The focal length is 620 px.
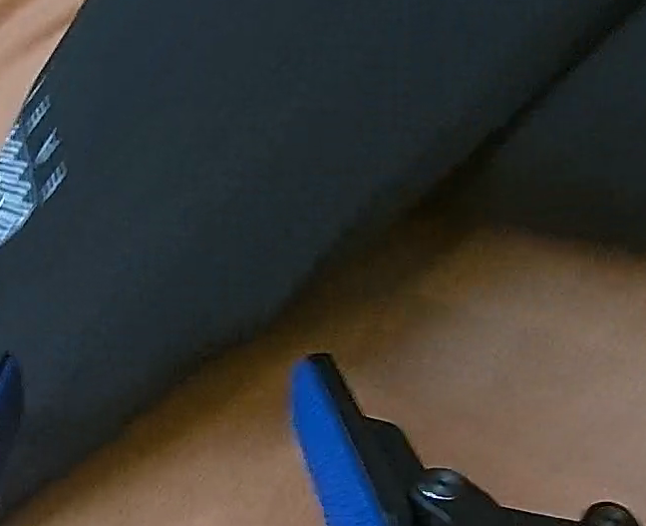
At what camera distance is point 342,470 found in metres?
0.091

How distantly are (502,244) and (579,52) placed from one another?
0.047 meters

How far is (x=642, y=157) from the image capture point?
0.109 metres

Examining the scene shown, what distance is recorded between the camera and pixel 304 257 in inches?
5.53

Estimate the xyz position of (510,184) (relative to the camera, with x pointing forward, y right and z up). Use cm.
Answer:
(13.1, 4.1, 1.6)

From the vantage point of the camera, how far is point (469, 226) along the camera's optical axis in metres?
0.147

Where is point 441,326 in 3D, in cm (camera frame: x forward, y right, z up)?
(14.4, 2.8, -1.5)

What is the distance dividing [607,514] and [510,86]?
8.2cm

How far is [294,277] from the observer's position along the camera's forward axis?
5.63 inches

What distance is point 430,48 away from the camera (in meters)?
0.130

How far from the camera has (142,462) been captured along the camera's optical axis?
0.169 meters

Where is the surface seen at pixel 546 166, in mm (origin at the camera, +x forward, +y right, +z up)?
(123, 47, 19)

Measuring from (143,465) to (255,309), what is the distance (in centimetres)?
6.1

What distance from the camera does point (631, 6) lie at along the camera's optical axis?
10.9cm

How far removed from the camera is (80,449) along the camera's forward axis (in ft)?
0.556

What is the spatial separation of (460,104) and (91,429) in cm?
12.9

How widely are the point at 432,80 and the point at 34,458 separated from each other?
0.153 meters
